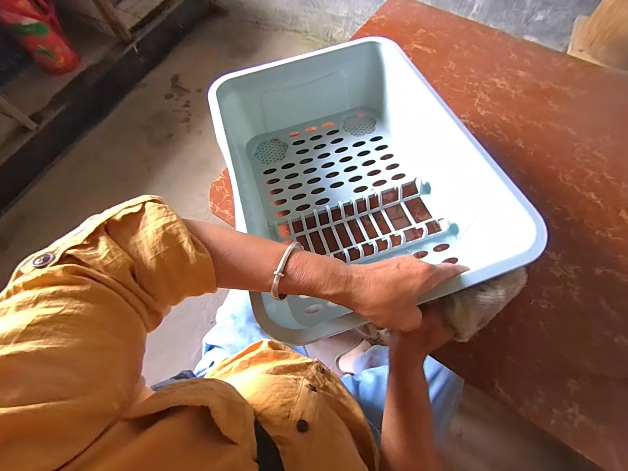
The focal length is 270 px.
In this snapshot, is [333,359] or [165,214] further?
[333,359]

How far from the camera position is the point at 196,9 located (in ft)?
5.348

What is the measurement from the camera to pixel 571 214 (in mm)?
472

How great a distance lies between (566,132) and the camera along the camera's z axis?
54.9cm

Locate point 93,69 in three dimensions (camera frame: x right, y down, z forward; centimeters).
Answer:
(-110.0, -82.7, 132.2)

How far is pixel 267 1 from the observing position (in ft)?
5.043

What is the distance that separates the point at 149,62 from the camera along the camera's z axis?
1.492 m

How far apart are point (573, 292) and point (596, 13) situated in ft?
3.491

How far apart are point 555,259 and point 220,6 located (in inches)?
90.04

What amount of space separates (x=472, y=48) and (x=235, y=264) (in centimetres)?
77.3

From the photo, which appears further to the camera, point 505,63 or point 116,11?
point 116,11

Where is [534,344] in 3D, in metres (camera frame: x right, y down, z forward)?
(0.324, 0.160, 0.391)

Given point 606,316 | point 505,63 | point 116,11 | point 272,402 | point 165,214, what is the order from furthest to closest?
1. point 116,11
2. point 505,63
3. point 606,316
4. point 272,402
5. point 165,214

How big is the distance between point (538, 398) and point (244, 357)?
0.418 metres

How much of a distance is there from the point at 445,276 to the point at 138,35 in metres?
1.921

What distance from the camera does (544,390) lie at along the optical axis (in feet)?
1.203

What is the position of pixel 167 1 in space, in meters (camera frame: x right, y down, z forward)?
(-0.847, -1.349, 1.533)

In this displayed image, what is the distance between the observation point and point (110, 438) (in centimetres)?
16.0

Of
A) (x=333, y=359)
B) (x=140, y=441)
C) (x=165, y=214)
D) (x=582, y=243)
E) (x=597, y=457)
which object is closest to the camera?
(x=140, y=441)

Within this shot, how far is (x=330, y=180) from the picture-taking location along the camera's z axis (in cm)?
47.6

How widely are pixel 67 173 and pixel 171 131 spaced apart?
1.615 feet

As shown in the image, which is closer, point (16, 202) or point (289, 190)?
point (289, 190)

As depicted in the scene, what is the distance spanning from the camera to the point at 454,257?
393 mm
